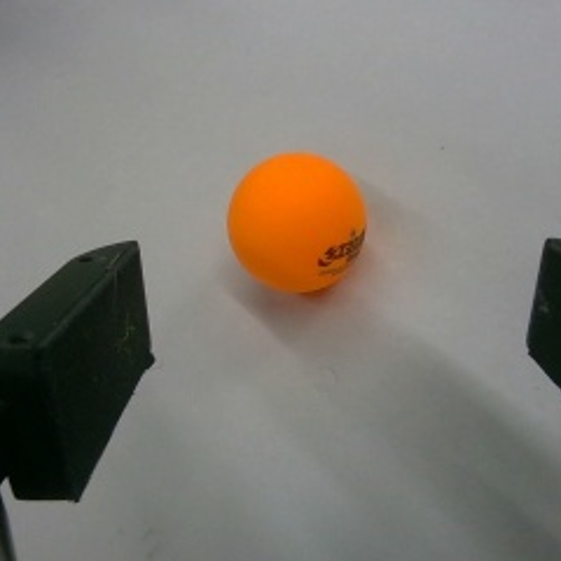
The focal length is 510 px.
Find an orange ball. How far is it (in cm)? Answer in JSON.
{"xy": [295, 209], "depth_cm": 12.9}
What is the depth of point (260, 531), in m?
0.12
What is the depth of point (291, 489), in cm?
12.8
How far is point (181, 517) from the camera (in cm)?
13.1
